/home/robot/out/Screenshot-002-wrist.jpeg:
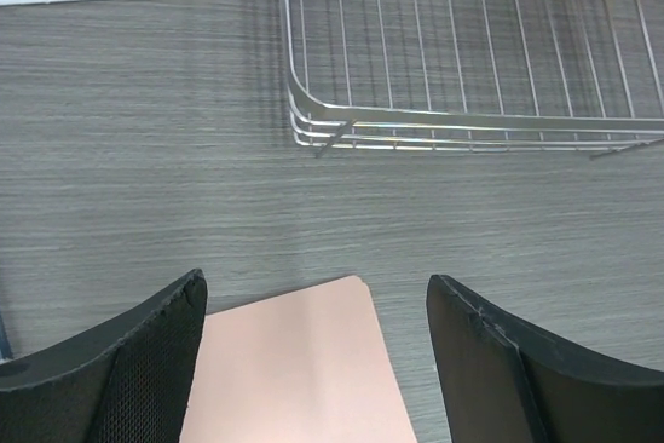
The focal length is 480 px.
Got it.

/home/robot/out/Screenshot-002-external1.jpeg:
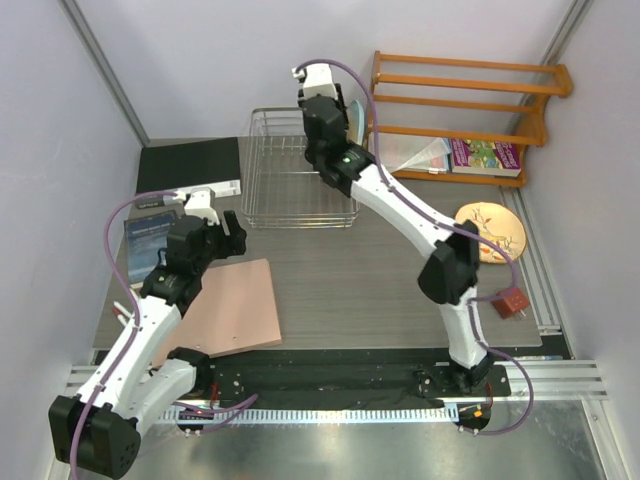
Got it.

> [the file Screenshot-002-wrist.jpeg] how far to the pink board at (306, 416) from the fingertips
About 17.5 centimeters.
